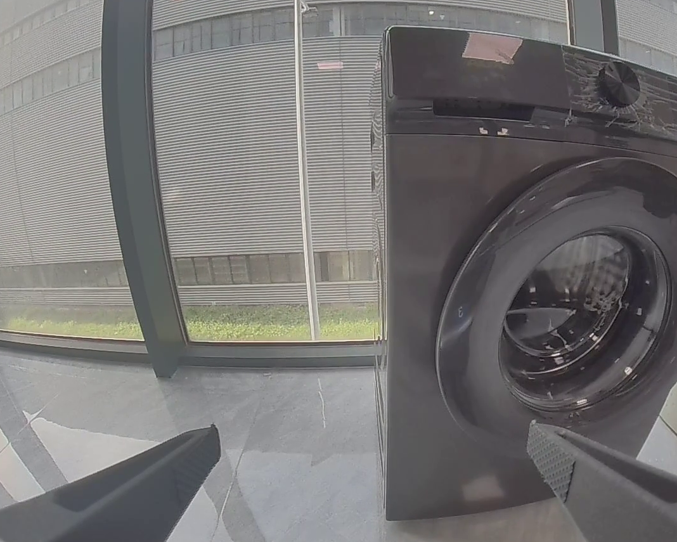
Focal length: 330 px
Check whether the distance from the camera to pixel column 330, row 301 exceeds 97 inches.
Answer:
no
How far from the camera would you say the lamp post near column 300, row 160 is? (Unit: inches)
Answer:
38.8 inches
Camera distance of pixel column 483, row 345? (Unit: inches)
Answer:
15.3 inches
